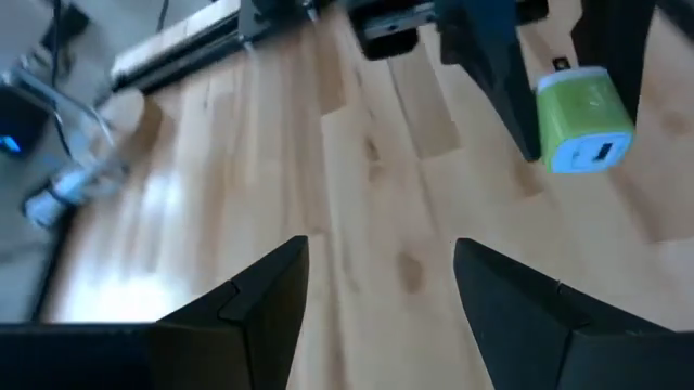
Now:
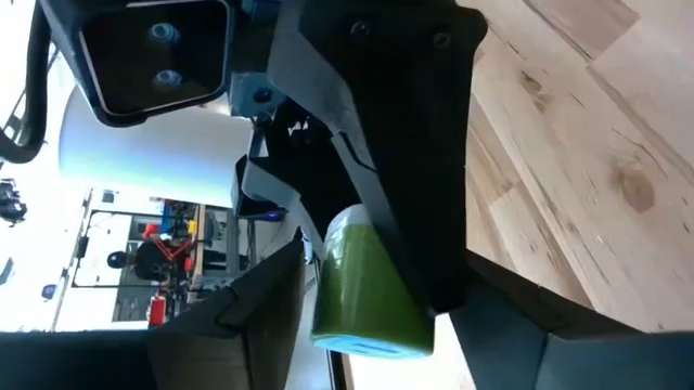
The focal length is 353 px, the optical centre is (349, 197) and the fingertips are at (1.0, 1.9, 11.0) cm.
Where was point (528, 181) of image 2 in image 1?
[336, 234]
